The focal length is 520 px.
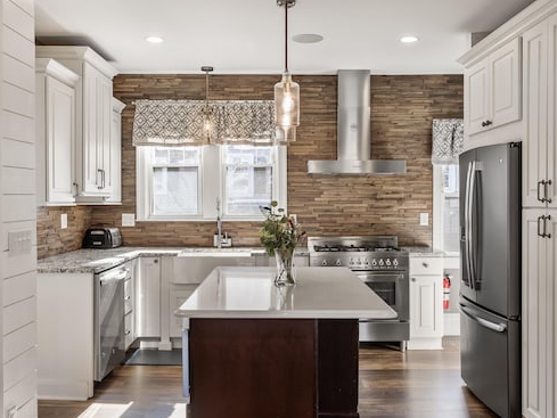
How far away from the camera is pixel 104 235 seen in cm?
492

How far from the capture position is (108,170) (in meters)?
4.68

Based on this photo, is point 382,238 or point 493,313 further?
point 382,238

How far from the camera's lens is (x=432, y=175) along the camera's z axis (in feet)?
17.2

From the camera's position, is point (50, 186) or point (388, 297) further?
point (388, 297)

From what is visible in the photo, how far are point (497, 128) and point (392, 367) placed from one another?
208 centimetres

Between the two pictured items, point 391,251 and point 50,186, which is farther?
point 391,251

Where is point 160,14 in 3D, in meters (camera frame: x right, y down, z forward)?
(-0.81, -1.34, 3.60)

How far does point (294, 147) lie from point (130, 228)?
184 centimetres

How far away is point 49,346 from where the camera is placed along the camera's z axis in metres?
3.54

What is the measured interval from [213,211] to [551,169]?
3307 millimetres

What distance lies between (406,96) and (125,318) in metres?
3.40

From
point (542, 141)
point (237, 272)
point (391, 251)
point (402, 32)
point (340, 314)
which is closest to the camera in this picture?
point (340, 314)

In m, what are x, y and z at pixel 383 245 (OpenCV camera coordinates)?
(1.04, 0.36, 5.12)

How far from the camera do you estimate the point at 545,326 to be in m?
2.74

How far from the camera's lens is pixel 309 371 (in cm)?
227

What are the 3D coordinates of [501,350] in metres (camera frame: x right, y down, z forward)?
(1.34, 0.85, 3.07)

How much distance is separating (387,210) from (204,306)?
3372mm

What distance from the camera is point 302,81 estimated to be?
5242 mm

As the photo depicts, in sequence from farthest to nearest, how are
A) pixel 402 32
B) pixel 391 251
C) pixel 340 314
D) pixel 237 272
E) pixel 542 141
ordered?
1. pixel 391 251
2. pixel 402 32
3. pixel 237 272
4. pixel 542 141
5. pixel 340 314

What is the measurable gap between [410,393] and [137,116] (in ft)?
11.5

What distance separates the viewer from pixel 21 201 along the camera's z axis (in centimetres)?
240

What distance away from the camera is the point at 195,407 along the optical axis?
2.28 m
